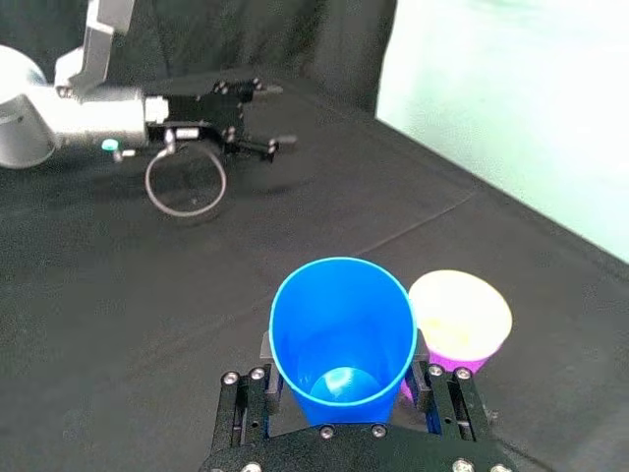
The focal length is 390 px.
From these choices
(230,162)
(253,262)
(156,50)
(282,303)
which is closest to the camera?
(282,303)

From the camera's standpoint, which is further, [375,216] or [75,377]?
[375,216]

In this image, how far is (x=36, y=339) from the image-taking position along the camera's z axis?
319 millimetres

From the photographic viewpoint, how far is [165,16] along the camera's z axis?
2.341 ft

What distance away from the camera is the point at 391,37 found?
0.947m

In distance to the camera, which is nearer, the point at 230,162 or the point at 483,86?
the point at 230,162

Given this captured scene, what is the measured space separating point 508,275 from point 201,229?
1.097ft

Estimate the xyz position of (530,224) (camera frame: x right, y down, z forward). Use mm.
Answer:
(258, -21, 469)

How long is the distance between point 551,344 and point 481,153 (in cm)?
59.4

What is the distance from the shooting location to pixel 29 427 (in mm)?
268

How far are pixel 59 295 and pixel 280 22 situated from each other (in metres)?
0.728

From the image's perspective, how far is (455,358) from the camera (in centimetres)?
22.8

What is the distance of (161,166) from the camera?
0.525m

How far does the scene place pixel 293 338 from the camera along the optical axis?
18.6cm

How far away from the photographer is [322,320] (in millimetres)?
193

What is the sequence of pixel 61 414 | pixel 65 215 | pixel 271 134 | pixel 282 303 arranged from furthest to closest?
pixel 271 134 > pixel 65 215 > pixel 61 414 > pixel 282 303

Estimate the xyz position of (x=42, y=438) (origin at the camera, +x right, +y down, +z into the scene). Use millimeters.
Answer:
(-189, 134, 263)

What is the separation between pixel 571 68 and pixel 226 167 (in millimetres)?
588

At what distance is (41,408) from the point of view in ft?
0.911

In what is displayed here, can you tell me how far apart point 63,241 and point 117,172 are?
138mm

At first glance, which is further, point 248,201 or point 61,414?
point 248,201

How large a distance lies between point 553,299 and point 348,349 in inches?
10.90

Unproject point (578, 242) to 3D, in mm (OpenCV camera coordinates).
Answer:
(303, 0, 447)
